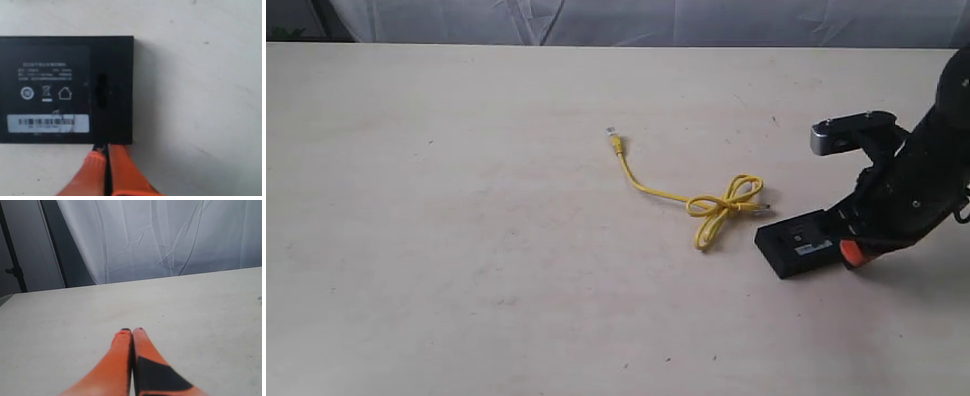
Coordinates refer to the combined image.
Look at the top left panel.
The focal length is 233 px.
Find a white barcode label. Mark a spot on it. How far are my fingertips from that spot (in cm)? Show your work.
Where the fingertips would meet: at (108, 159), depth ≈ 12.0 cm
White barcode label: at (48, 124), depth ≈ 11.4 cm
Ahead = object depth - fingertip depth = 11.4 - 12.0 = -0.6 cm
Right of the fingertips ≈ -2.9 cm
Down from the fingertips ≈ -1.9 cm
Straight-line distance = sqrt(ahead^2 + right^2 + down^2) = sqrt((-0.6)^2 + (-2.9)^2 + (-1.9)^2) = 3.5 cm
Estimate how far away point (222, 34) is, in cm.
12.1
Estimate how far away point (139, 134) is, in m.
0.134
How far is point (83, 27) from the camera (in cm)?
12.5
